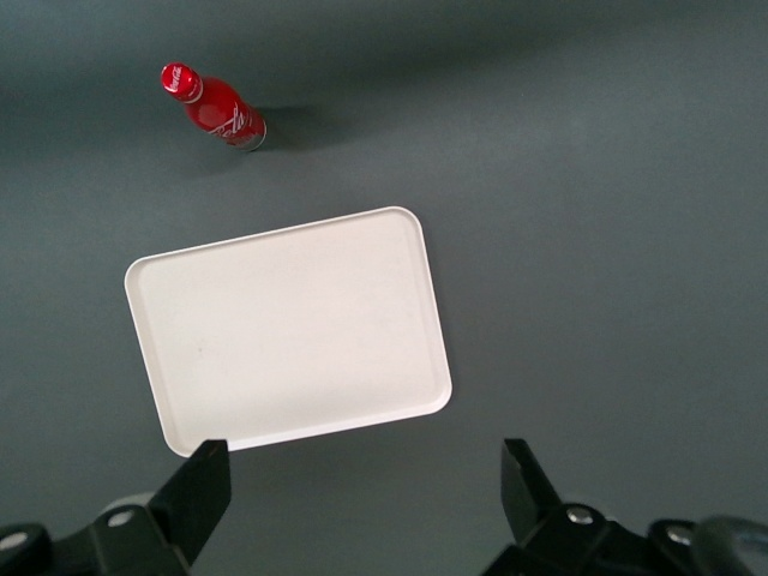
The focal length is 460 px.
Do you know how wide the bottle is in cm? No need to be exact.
5 centimetres
